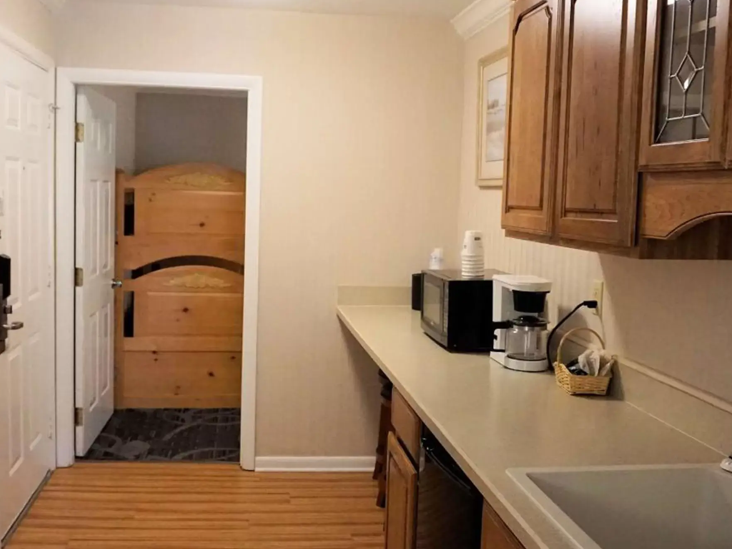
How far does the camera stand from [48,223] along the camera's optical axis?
361 cm

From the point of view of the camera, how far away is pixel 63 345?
378cm

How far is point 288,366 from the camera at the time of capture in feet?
12.9

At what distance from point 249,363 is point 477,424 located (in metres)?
2.15

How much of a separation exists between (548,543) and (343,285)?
272 centimetres

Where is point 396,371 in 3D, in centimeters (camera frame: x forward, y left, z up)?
(254, -10, -33)

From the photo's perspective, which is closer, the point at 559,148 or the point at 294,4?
the point at 559,148

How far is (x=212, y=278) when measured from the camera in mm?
4818

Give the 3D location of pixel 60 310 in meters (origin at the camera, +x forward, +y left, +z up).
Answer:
(3.75, 1.56, -0.18)

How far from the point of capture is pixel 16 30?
2993 millimetres

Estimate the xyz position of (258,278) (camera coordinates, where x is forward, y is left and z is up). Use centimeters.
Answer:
(386, 56, -2)

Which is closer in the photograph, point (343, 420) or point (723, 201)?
point (723, 201)

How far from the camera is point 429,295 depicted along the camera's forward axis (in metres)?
3.25

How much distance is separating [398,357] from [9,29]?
198cm

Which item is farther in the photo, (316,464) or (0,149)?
(316,464)

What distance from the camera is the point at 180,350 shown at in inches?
189

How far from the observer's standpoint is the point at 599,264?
253 cm

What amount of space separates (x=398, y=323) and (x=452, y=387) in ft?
3.94

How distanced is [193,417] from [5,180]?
231 centimetres

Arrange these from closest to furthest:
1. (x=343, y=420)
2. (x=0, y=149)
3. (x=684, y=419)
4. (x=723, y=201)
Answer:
(x=723, y=201) < (x=684, y=419) < (x=0, y=149) < (x=343, y=420)

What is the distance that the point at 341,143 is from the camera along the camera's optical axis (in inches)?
153

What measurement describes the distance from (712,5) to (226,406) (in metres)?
4.03

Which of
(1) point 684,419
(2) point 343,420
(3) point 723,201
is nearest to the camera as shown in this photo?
(3) point 723,201
